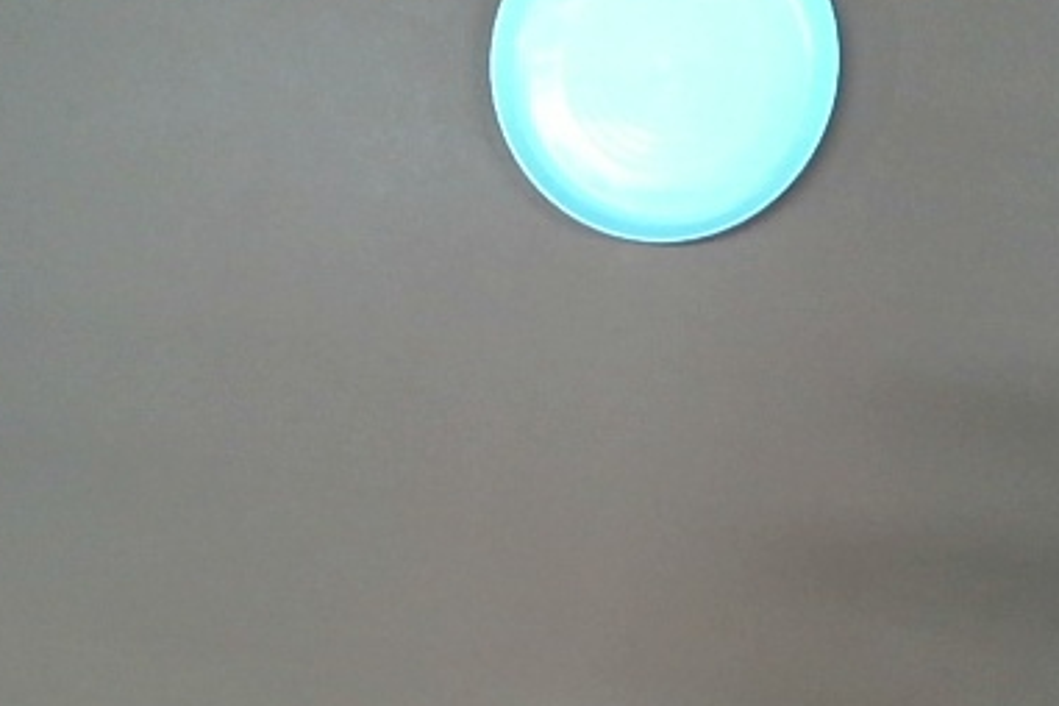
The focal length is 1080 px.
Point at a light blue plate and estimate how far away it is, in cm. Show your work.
Position in the image: (665, 62)
Edge pixels: (490, 62), (840, 62)
Span in the image = 840 - 490 = 350 px
True span ~ 18.7 cm
Distance from the camera = focal length * true span / span in the image = 1080 * 18.7 / 350 = 57.7 cm
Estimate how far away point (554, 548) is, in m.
0.641
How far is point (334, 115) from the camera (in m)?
0.612
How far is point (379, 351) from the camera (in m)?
0.632
